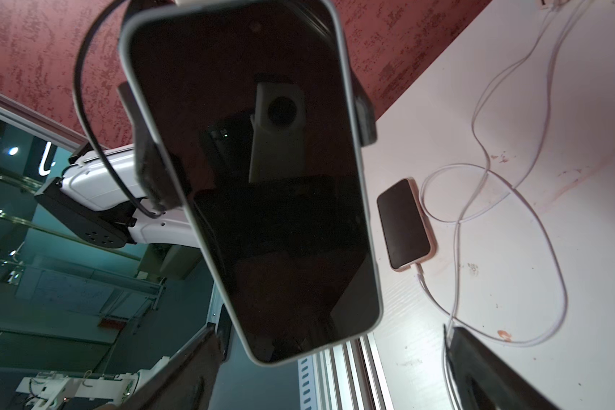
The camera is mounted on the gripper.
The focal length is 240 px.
Guess how far the phone seen at <411, 245> is from the lens. A rough figure will do.
Answer: ~15 in
am i left of the phone seen at <411, 245>
Yes or no?
Answer: yes
